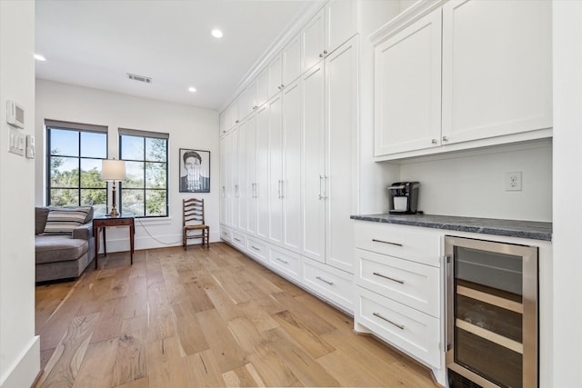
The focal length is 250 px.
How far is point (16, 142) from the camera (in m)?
1.189
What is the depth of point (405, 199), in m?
1.878
